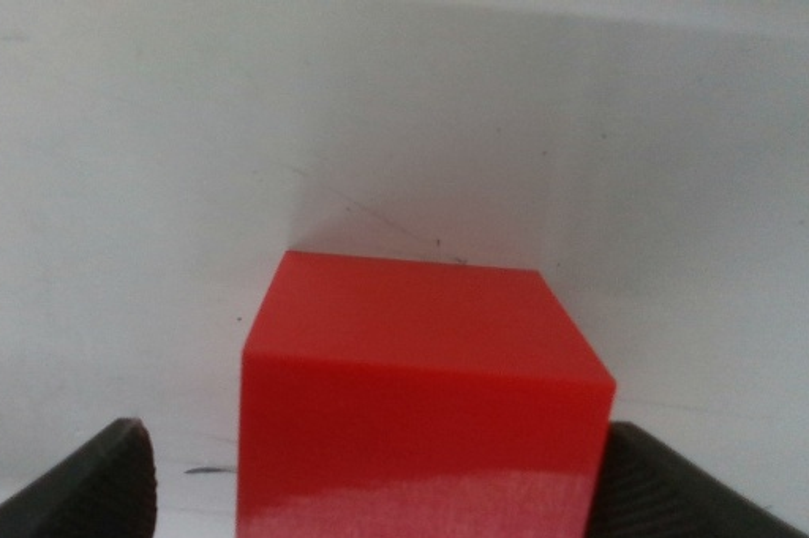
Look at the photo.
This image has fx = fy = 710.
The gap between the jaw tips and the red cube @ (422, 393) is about 2.4 cm.
